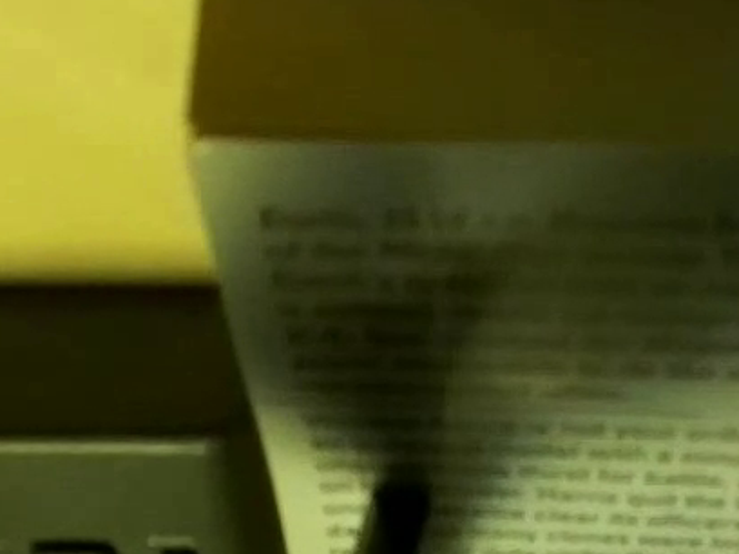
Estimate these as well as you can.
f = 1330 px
Question: What depth would a depth sensor at the camera report for the point at (538, 547)?
Answer: About 0.159m.

Question: As seen in the photo, which lies farther from the camera: the point at (723, 315) or the point at (6, 290)?
Answer: The point at (6, 290).

Question: Estimate how far the point at (723, 315) lies from the point at (104, 91) in the physical scene.
Answer: About 0.071m.

Question: The point at (323, 330) — depth?
Answer: About 0.132m.

Question: How far away does the point at (428, 285) sit from the point where this was shot?
Answer: About 0.126m.

Question: How far is the point at (323, 330) to the point at (428, 285)?
Answer: About 0.013m.

Question: How far off is the point at (104, 91) from whoever took this picture?
Answer: About 0.151m.

Question: Judge whether the point at (104, 22) lies more than 0.07m away from the camera.
Answer: Yes.

